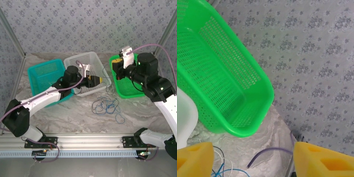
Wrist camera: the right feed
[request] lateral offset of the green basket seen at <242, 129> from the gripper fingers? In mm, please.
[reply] 22 mm to the left.
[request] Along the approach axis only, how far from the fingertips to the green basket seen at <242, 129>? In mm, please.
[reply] 180 mm.
